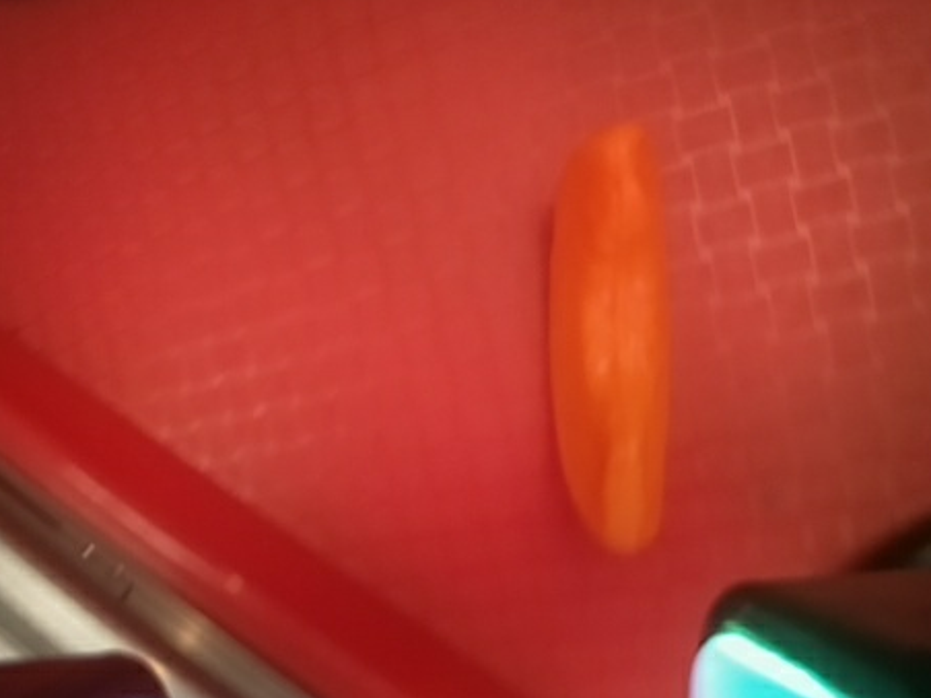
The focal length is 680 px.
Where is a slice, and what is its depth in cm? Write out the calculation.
Pixel: (608, 359)
Opposite edges: (546, 339), (672, 339)
Size in pixels = 672 − 546 = 126 px
True size ≈ 1.9 cm
Depth = focal length × true size ÷ size in pixels = 680 × 1.9 ÷ 126 = 10.3 cm
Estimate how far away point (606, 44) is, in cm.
11.2
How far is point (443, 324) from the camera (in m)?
0.12
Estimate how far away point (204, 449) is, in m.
0.14
